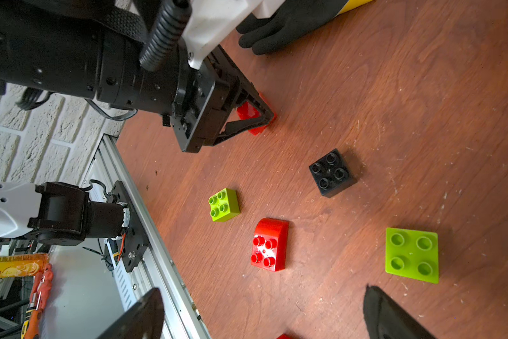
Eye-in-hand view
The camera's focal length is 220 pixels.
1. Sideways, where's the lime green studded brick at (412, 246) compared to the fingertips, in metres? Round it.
right by 0.10
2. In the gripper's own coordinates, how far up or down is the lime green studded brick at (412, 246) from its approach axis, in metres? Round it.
down by 0.02
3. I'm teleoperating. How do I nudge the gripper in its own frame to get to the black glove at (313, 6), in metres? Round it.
right by 0.05, up by 0.14 and forward by 0.24
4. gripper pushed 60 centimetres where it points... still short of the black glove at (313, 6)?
no
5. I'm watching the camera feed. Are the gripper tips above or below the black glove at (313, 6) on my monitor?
below
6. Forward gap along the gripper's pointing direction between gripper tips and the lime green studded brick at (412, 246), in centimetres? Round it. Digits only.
5
